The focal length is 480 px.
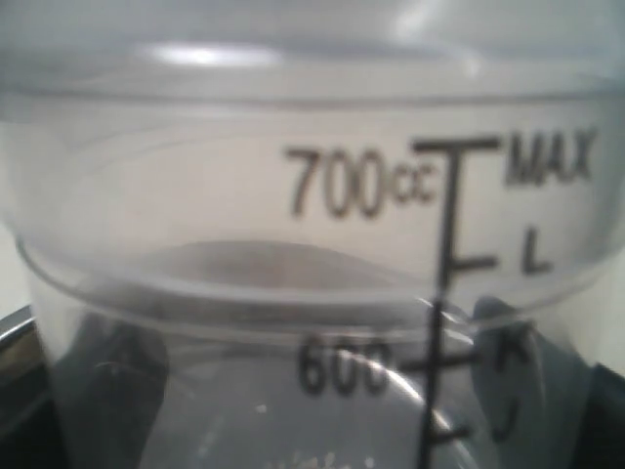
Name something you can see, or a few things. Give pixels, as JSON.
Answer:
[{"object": "bottle", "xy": [312, 195]}]

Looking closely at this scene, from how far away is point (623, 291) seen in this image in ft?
0.931

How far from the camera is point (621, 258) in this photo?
1.006ft
